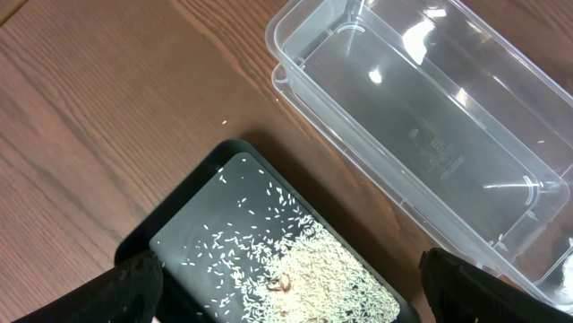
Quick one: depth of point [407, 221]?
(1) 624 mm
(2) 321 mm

2

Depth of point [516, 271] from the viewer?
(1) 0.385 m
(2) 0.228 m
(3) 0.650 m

2

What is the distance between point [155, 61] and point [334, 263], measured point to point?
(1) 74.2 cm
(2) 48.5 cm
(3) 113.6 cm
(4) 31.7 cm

4

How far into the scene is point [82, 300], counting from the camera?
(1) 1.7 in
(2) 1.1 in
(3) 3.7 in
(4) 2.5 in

4

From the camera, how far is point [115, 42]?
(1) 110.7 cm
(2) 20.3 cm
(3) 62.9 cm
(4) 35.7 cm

4

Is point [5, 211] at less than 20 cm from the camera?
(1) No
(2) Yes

1

